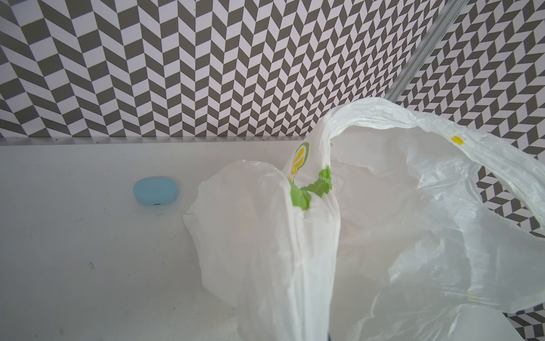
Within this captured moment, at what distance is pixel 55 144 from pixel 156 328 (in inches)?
13.77

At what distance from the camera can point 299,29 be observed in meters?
0.408

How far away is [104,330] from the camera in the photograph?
24.2cm

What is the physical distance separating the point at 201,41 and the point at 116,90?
16.9 centimetres

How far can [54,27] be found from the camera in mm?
310

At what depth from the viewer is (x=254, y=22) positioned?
0.375 m

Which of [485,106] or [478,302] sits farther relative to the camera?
[485,106]

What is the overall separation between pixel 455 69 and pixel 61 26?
31.86 inches

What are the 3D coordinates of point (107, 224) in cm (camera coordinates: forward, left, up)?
(31.4, 23.8, -7.5)

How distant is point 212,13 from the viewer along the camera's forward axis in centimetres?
34.8

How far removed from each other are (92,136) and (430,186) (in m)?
0.562

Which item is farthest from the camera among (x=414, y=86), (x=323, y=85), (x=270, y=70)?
(x=414, y=86)

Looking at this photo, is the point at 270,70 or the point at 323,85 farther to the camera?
the point at 323,85

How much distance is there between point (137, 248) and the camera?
0.303 metres

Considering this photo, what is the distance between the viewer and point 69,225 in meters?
0.303

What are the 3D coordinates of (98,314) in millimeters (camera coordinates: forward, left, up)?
(249, 203, -158)

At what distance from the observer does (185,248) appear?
320 mm

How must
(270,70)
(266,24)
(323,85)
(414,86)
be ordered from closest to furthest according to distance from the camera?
1. (266,24)
2. (270,70)
3. (323,85)
4. (414,86)

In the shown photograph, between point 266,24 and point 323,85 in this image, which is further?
point 323,85

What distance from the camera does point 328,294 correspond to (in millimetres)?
65

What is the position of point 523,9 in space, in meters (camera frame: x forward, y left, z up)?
(0.392, -0.542, 0.329)

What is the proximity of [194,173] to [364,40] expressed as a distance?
1.598ft

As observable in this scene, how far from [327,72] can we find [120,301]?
56.2 centimetres
